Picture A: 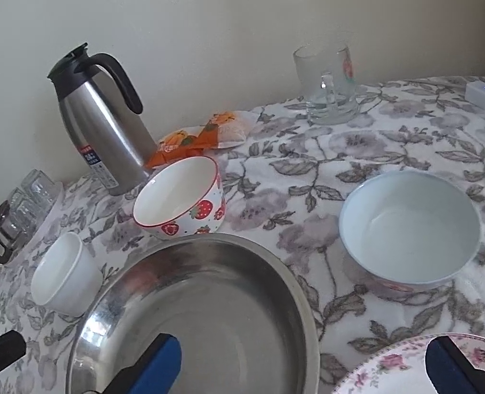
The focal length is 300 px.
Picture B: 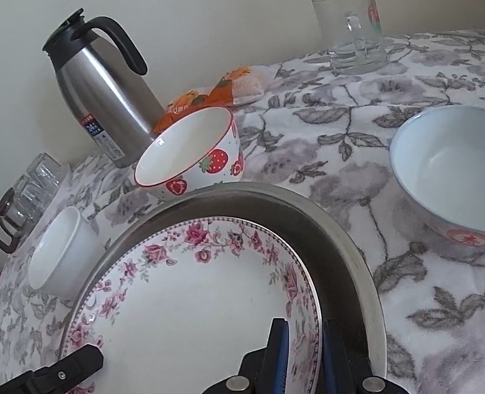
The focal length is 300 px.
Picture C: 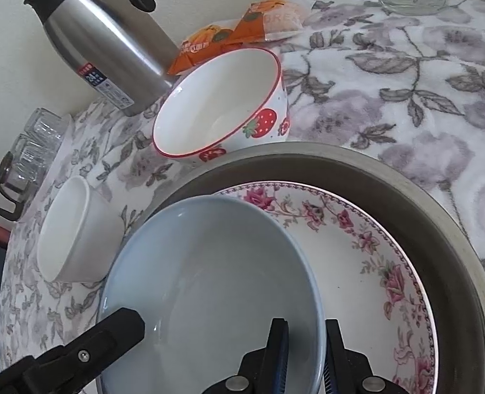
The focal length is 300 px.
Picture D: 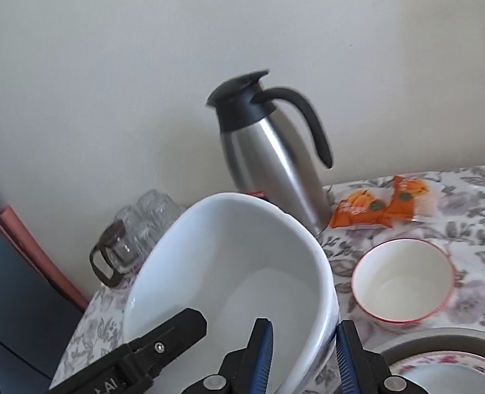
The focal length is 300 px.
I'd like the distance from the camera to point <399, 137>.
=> About 48.1 centimeters.
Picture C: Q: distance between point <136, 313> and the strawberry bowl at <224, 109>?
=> About 20.5 centimeters.
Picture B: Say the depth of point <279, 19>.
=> About 45.5 centimeters.
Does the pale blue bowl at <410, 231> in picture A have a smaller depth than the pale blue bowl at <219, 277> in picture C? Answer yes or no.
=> No.
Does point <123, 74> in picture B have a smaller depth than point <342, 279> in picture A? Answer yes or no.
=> No.
